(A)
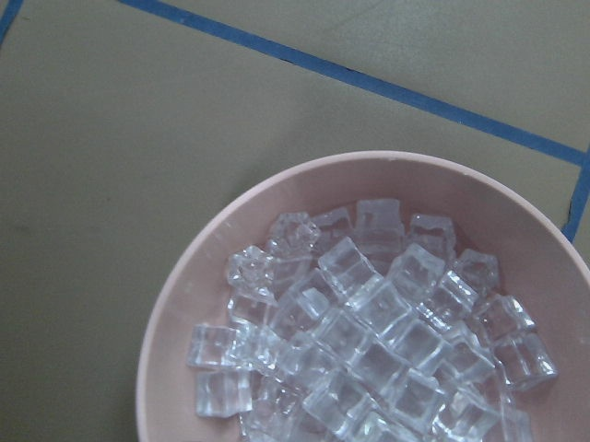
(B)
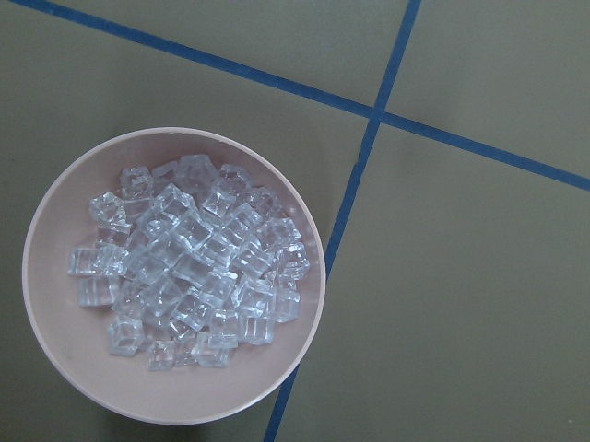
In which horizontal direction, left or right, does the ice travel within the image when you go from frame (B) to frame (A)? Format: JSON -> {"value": "right"}
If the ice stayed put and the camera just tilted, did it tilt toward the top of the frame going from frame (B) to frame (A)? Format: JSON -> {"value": "yes"}
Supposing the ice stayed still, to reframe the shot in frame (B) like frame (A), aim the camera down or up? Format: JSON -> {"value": "up"}
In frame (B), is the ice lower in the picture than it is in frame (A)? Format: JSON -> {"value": "no"}
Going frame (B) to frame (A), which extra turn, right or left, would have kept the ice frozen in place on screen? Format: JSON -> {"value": "right"}
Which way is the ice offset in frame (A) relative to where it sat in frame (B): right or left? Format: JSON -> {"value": "right"}
